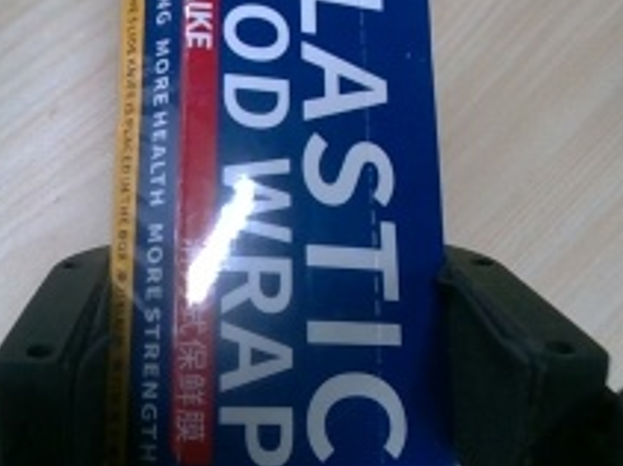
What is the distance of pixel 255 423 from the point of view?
8.4 cm

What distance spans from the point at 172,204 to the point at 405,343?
0.127 feet

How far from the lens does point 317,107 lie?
0.102 meters

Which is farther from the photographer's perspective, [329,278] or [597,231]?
[597,231]

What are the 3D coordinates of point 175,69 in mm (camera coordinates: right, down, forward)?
(-20, -25, 95)

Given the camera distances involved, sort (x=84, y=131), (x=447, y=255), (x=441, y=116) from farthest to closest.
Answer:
(x=441, y=116) → (x=84, y=131) → (x=447, y=255)

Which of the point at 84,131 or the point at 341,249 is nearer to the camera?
the point at 341,249

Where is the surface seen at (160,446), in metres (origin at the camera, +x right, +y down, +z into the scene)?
(-0.019, 0.028, 0.080)

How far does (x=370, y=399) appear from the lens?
0.090m

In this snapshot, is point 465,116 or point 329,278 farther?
point 465,116

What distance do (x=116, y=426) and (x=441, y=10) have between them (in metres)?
0.202

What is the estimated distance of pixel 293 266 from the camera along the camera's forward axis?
92 mm

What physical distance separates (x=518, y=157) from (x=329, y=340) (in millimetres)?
174

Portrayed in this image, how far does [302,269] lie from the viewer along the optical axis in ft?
0.302

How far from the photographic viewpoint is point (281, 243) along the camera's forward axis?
3.63 inches

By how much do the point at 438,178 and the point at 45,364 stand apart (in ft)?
0.221

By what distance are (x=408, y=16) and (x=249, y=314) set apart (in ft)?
0.209

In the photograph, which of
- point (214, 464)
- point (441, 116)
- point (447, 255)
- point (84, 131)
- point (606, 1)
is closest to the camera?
point (214, 464)

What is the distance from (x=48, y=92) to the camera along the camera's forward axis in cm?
19.0

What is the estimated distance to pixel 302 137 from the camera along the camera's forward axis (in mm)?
98

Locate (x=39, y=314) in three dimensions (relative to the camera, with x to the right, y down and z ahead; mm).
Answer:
(-34, 10, 77)

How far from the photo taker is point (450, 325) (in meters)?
0.096
